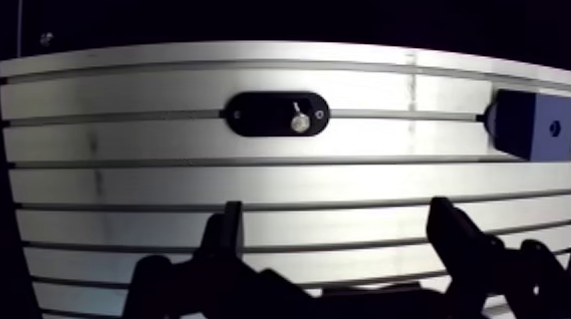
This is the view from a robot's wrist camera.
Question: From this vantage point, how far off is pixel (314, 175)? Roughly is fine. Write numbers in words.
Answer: forty-one centimetres

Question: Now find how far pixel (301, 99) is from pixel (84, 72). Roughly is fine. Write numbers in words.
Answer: twenty-three centimetres

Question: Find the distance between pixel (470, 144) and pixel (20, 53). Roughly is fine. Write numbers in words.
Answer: fifty-three centimetres

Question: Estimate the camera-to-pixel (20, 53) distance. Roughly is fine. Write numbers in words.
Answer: thirty-five centimetres

